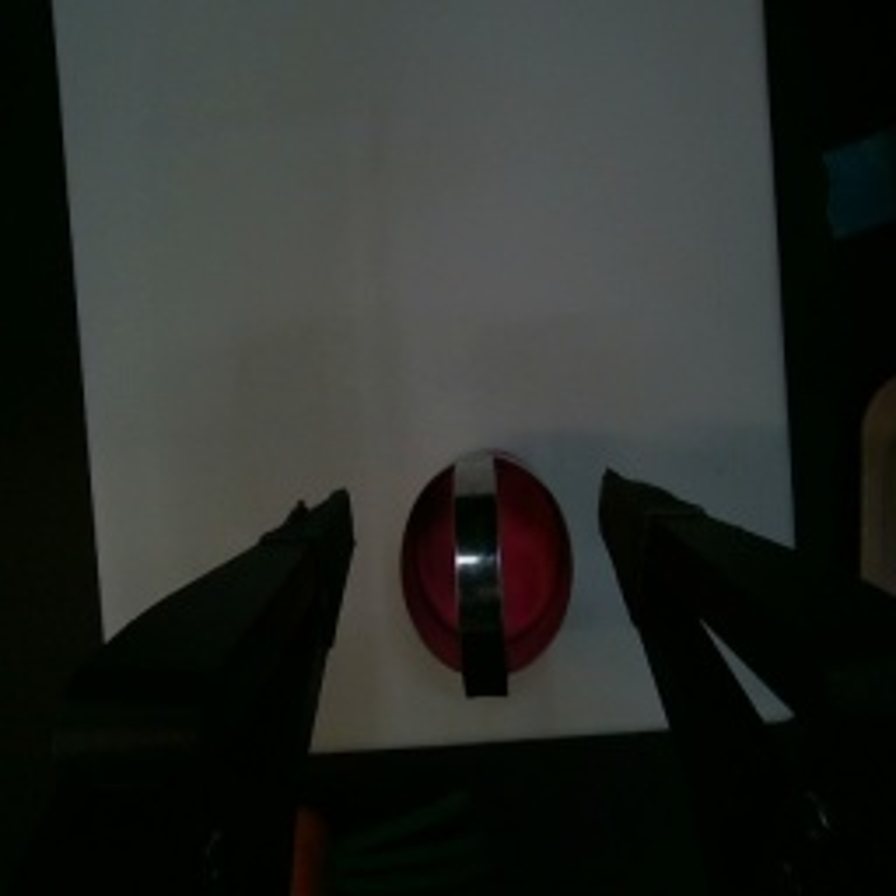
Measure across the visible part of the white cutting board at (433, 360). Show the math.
Actual span ≈ 24.7 cm
Opposite edges: (85, 382), (777, 340)
Span in the image = √((777 - 85)² + (382 - 340)²) = 693 px
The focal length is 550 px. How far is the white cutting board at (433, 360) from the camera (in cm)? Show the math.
Depth = focal length × actual span / span in the image = 550 × 24.7 / 693 = 19.6 cm
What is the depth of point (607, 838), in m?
0.192
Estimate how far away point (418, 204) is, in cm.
19.0
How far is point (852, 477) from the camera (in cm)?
18.1
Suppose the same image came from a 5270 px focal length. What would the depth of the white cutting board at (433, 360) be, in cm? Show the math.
Depth = focal length × actual span / span in the image = 5270 × 24.7 / 693 = 187.8 cm
